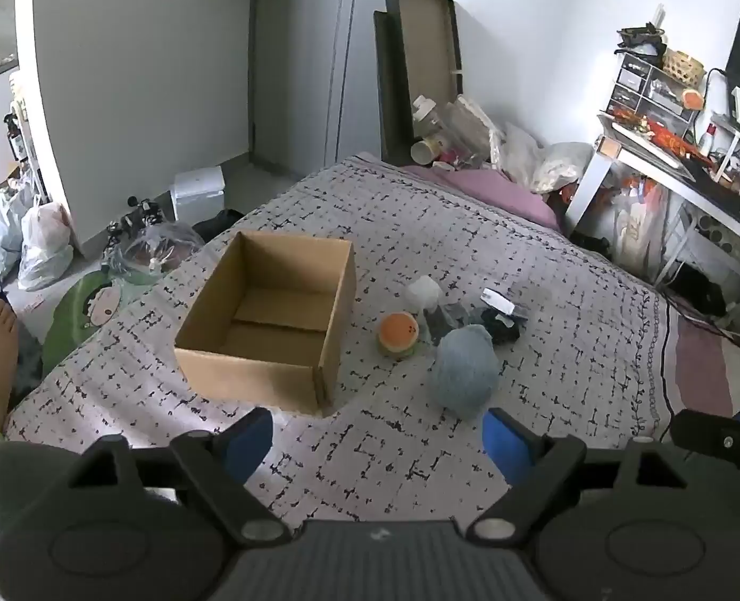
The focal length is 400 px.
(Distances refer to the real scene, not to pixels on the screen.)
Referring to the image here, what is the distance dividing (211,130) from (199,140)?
0.240 feet

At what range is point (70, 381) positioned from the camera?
377mm

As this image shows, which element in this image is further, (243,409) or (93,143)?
(93,143)

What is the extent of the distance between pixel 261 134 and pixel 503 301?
1517mm

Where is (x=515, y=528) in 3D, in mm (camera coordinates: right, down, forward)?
(26, 40, 58)

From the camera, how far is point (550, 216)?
75.4 cm

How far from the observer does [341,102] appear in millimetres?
1325

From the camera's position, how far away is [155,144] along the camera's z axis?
1.235m

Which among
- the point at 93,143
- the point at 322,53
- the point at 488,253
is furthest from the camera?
the point at 322,53

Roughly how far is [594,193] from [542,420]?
0.554 meters

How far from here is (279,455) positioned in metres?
0.369

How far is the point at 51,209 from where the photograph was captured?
0.996m

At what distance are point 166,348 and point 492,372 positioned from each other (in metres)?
0.379

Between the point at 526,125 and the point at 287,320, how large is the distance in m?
0.949

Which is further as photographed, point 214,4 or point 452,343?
point 214,4

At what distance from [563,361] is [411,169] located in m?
0.549

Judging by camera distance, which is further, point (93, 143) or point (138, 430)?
point (93, 143)

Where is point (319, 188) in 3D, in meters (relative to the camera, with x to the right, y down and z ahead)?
(-0.095, -0.210, 0.717)

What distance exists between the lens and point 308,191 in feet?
2.314

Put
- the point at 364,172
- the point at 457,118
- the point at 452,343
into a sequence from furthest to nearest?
the point at 457,118
the point at 364,172
the point at 452,343

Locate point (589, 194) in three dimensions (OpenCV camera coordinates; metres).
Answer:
(0.461, -0.229, 0.725)

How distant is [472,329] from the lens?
414 mm

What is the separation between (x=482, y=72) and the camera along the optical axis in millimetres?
1006
